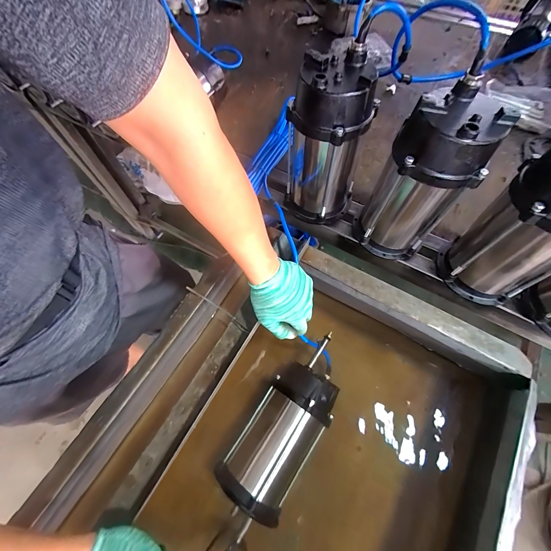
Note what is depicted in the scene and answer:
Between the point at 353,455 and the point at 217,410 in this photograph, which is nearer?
the point at 353,455

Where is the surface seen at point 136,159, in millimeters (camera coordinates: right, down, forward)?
(-616, -515, 1173)

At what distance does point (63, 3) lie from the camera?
0.478 feet

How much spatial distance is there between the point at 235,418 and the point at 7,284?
47.1 cm

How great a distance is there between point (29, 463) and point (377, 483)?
1.292m

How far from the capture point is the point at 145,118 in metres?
0.210

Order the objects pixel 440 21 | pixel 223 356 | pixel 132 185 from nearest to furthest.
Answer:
pixel 223 356
pixel 440 21
pixel 132 185

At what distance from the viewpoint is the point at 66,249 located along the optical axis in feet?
1.113

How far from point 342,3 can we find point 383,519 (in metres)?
1.326

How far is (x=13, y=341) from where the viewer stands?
0.307m

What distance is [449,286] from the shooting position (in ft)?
1.588

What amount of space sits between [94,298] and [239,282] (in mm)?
273

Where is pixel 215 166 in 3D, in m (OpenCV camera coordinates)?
(-0.057, -0.103, 0.250)

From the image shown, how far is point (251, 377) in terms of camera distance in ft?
1.947

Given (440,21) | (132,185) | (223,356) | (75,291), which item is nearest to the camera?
(75,291)

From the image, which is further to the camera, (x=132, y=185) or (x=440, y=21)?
(x=132, y=185)

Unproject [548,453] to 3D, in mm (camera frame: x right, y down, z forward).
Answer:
(1013, 661, 967)

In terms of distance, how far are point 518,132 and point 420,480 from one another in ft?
2.711

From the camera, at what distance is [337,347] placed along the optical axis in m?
0.619

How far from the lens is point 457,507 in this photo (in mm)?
418

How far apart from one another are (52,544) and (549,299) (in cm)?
75.6

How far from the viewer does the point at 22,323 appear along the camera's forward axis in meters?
0.301

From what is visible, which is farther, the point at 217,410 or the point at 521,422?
the point at 217,410
